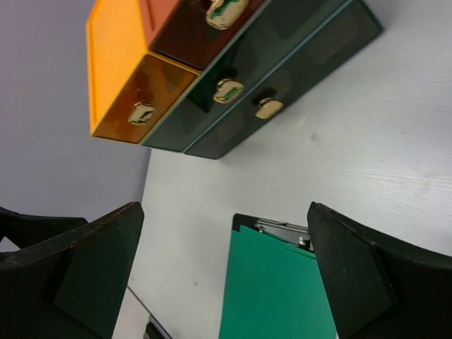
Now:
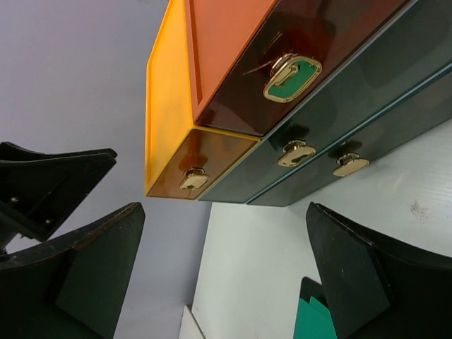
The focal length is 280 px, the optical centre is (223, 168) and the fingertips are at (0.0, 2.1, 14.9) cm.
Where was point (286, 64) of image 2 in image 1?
out of view
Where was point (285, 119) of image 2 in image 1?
[219, 55]
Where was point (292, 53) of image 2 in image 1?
out of view
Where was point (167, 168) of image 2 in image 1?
[117, 100]
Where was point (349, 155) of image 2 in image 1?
[267, 99]
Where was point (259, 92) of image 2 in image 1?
[200, 23]
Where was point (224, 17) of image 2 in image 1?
out of view
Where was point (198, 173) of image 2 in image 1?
[146, 105]
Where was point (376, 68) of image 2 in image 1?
[281, 20]
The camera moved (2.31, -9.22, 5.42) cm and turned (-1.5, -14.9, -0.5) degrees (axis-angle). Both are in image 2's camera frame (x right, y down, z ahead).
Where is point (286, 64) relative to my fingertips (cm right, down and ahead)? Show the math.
In image 1: out of view, so can't triangulate
Depth by eye ≈ 17.8 cm
Right of the camera = (x − centre x) × depth / focal length = (286 − 223) × 17.8 / 280 = 4.0 cm
Down from the camera = (y − centre y) × depth / focal length = (64 − 168) × 17.8 / 280 = -6.6 cm
Offset = (right, down, depth) − fingertips = (4.0, -6.6, 17.8) − (0.0, 2.1, 14.9) = (4.0, -8.7, 2.9) cm
Between the fingers? no
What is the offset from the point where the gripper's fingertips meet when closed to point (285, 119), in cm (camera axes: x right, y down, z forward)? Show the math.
In image 1: (219, 55)
Lens distortion: small
With the camera's turn undone = (219, 55) rotated by (1.5, 14.9, 0.5) degrees = (295, 43)
Shift in y = 43 − 119 = -76 px
Pixels from centre = 43 − 168 = -125 px
Depth = (focal length × move down − pixels from centre × move ahead) / shift = (280 × (-9.22) − (-125) × 5.42) / (-76) = (-2581.6 − (-677.5)) / (-76) = -1904.1 / (-76) = 25.1 cm
Right of the camera = (x − centre x) × depth / focal length = (285 − 223) × 25.1 / 280 = 5.6 cm
Down from the camera = (y − centre y) × depth / focal length = (119 − 168) × 25.1 / 280 = -4.4 cm
Offset = (right, down, depth) − fingertips = (5.6, -4.4, 25.1) − (0.0, 2.1, 14.9) = (5.6, -6.5, 10.2) cm
Between the fingers? no
